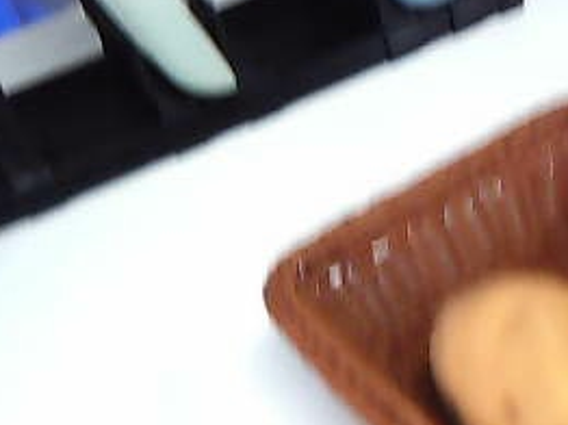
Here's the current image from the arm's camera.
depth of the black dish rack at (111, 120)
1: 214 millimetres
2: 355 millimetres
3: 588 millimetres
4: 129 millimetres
3
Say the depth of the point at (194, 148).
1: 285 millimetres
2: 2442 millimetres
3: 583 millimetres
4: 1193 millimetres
3
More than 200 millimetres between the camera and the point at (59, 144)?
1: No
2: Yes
2
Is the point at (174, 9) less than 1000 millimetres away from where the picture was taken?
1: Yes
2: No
1
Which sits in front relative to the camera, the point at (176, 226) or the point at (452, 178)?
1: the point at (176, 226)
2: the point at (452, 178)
2
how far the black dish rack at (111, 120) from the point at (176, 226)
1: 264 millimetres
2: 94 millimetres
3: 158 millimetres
2
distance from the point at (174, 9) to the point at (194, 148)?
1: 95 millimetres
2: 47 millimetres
1
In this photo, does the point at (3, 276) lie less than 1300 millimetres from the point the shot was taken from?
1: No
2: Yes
2
